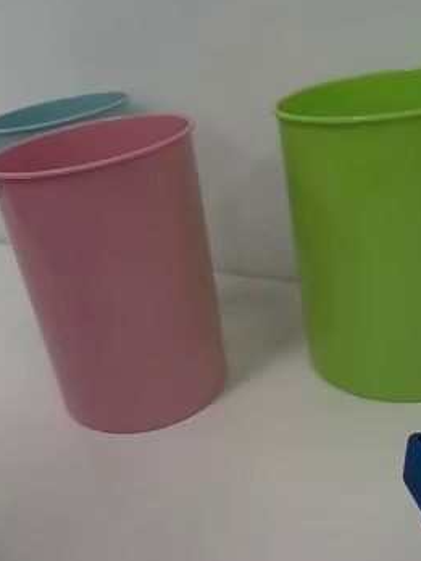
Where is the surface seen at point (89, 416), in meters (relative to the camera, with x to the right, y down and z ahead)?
(-0.099, 0.111, 0.510)

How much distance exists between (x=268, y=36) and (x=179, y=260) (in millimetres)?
265

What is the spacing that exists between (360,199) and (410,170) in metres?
0.037

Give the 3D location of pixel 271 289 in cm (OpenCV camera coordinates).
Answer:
(6.6, 1.0, 70.1)

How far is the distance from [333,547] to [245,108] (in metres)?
0.430

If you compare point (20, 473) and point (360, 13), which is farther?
point (360, 13)

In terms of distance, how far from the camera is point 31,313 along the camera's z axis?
73.5 cm

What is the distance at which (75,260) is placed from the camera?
439 millimetres

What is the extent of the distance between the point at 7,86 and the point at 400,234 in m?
0.599

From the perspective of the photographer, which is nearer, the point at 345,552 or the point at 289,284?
the point at 345,552

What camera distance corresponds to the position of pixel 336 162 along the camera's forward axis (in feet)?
1.403

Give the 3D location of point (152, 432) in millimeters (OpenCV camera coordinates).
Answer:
(-47, 121, 502)

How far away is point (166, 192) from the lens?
1.455ft

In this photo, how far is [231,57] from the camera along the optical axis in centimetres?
63.2

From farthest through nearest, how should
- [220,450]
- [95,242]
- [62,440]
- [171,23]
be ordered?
[171,23] > [62,440] > [220,450] > [95,242]

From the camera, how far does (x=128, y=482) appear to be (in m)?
0.453

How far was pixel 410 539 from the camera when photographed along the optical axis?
377 mm

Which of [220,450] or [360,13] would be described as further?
[360,13]

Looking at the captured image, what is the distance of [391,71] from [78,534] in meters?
0.425

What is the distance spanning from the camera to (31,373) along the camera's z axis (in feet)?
2.005

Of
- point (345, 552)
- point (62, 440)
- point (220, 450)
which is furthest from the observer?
point (62, 440)

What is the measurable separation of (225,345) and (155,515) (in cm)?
21.3

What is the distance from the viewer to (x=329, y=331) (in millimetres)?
501
